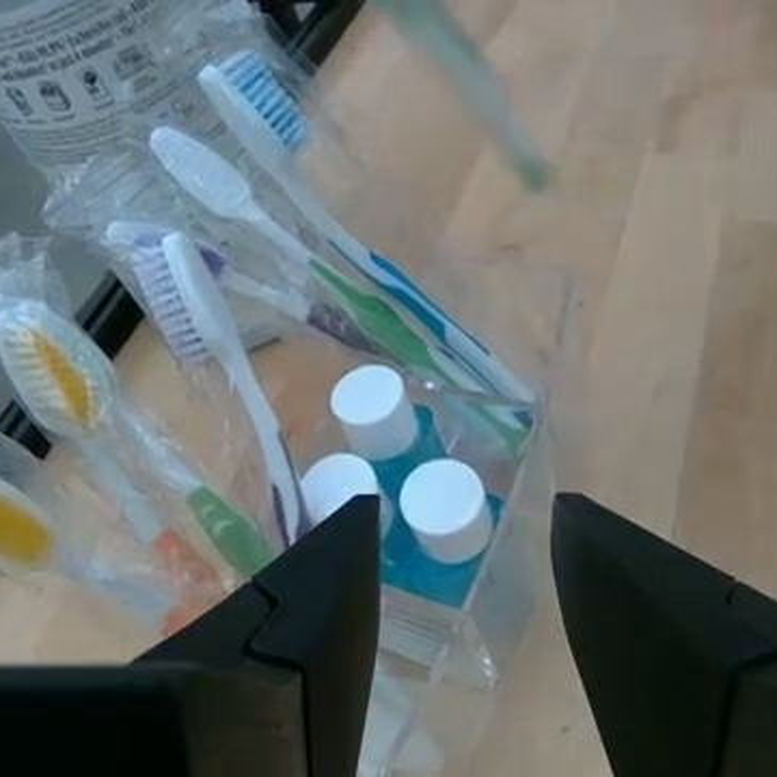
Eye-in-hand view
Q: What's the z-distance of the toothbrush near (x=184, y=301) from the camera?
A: That's 16.5 centimetres.
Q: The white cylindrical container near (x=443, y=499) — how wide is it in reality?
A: Maybe 2.2 centimetres.
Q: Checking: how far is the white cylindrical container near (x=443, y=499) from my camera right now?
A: About 18.1 centimetres from the camera.
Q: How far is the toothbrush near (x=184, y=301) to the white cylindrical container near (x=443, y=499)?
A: Looks like 8.1 centimetres.
